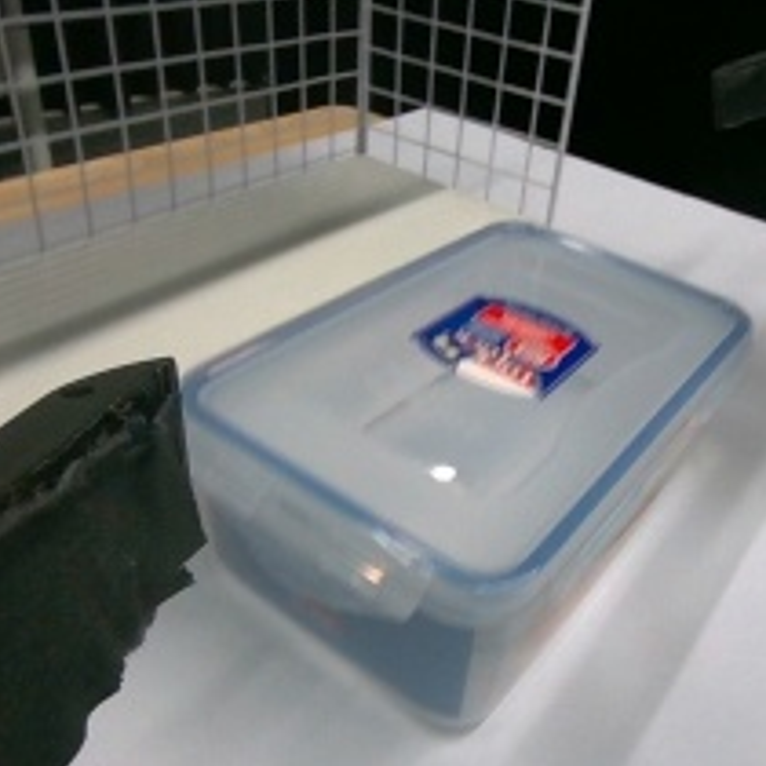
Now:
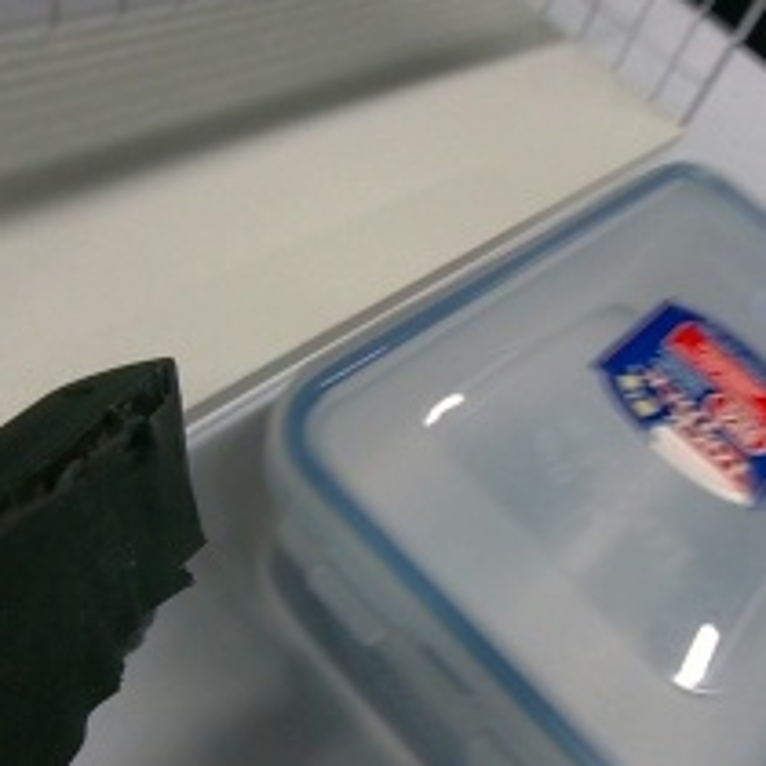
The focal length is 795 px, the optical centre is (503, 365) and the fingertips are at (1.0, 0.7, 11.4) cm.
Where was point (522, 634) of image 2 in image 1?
[349, 481]
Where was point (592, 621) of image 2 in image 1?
[405, 470]
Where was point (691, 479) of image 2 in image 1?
[486, 388]
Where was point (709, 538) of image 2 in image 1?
[500, 417]
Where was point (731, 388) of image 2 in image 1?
[526, 335]
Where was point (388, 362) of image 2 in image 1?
[261, 355]
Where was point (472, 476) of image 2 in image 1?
[318, 404]
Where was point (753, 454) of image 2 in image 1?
[542, 369]
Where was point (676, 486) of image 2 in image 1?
[474, 393]
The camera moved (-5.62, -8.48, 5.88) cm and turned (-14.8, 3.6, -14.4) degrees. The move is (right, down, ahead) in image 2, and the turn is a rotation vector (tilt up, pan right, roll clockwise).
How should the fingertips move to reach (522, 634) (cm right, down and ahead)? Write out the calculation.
Match in image 1: (349, 481)
Lens distortion: small
Without the rotation = (349, 481) rotated by (14.8, -3.6, 14.4) degrees = (298, 228)
Disparity in y = 228 - 634 = -406 px
Pixels from centre = 228 - 365 = -137 px
Depth = (focal length * move down - pixels from centre * move ahead) / disparity = (795 * (-8.48) - (-137) * 5.88) / (-406) = (-6741.6 - (-805.56)) / (-406) = -5936.04 / (-406) = 14.6 cm
Right of the camera = (x - centre x) * depth / focal length = (522 - 503) * 14.6 / 795 = 0.3 cm
Down from the camera = (y - centre y) * depth / focal length = (634 - 365) * 14.6 / 795 = 4.9 cm
From the fingertips = (right, down, depth) - fingertips = (0.3, 4.9, 14.6) - (1.0, 0.7, 11.4) = (-0.7, 4.2, 3.2) cm
Would the fingertips close on that exact spot? no
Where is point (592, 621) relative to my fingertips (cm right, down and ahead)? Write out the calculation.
Match in image 1: (405, 470)
Lens distortion: small
Without the rotation = (405, 470) rotated by (14.8, -3.6, 14.4) degrees = (356, 231)
Disparity in y = 231 - 621 = -390 px
Pixels from centre = 231 - 365 = -134 px
Depth = (focal length * move down - pixels from centre * move ahead) / disparity = (795 * (-8.48) - (-134) * 5.88) / (-390) = (-6741.6 - (-787.92)) / (-390) = -5953.68 / (-390) = 15.3 cm
Right of the camera = (x - centre x) * depth / focal length = (592 - 503) * 15.3 / 795 = 1.7 cm
Down from the camera = (y - centre y) * depth / focal length = (621 - 365) * 15.3 / 795 = 4.9 cm
From the fingertips = (right, down, depth) - fingertips = (1.7, 4.9, 15.3) - (1.0, 0.7, 11.4) = (0.7, 4.2, 3.9) cm
Would the fingertips close on that exact spot? no
